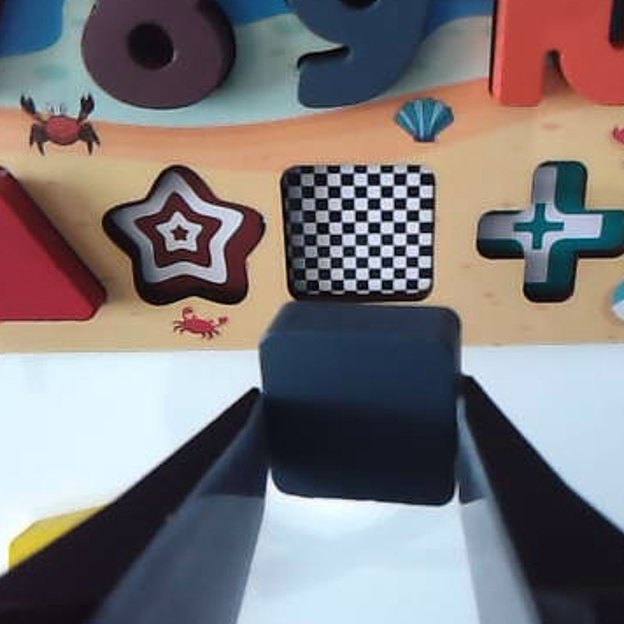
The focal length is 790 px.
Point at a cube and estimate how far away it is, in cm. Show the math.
Position in the image: (360, 400)
Edges: (354, 500), (363, 306)
Size in pixels = √((363 − 354)² + (500 − 306)²) = 194 px
True size ≈ 3.2 cm
Depth = focal length × true size / size in pixels = 790 × 3.2 / 194 = 13.0 cm
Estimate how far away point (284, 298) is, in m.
0.188
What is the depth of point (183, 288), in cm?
18.9
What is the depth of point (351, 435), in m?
0.130
